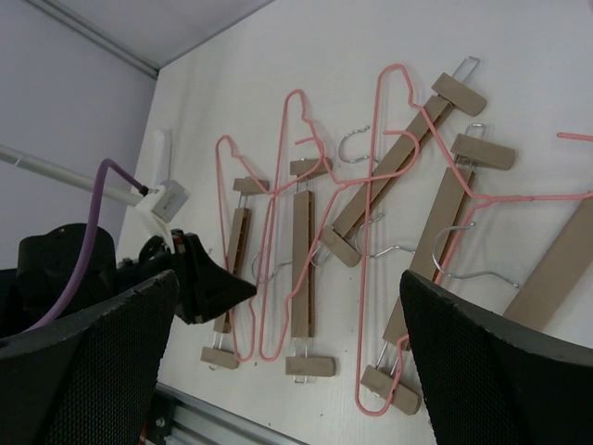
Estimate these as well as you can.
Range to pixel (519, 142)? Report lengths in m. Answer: Looks like 0.344 meters.
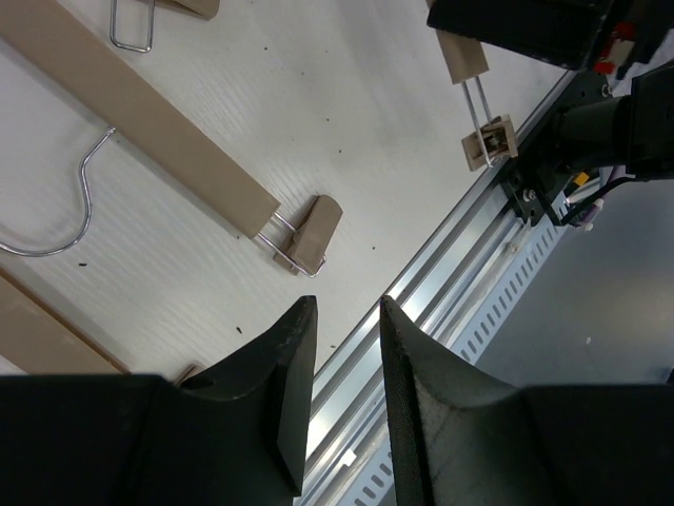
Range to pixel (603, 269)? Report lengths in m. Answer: Looks like 0.497 meters.
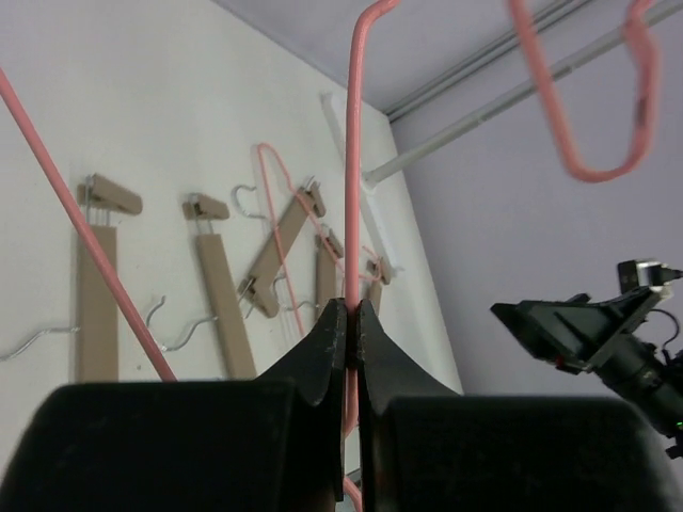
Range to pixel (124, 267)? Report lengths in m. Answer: Looks like 0.392 meters.
